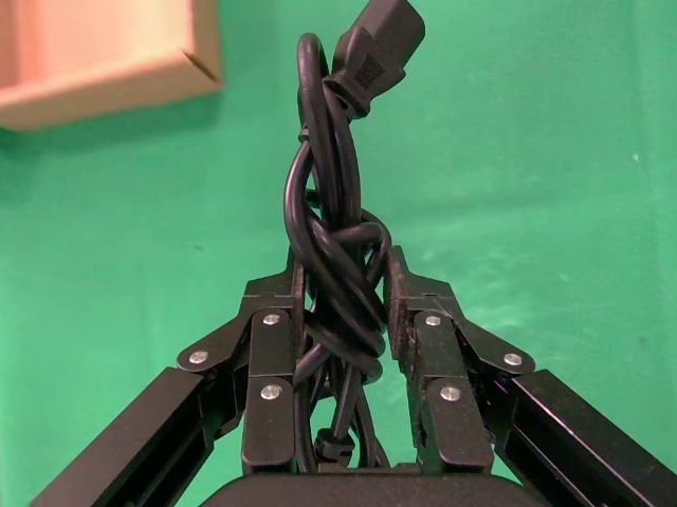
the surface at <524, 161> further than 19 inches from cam no
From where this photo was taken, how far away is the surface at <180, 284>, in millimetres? 329 millimetres
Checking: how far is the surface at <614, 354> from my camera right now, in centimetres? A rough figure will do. 29 centimetres
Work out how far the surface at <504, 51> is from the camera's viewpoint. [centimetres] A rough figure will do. 30 centimetres
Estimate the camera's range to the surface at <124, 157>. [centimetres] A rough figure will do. 33 centimetres
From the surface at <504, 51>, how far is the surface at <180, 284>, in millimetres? 270 millimetres
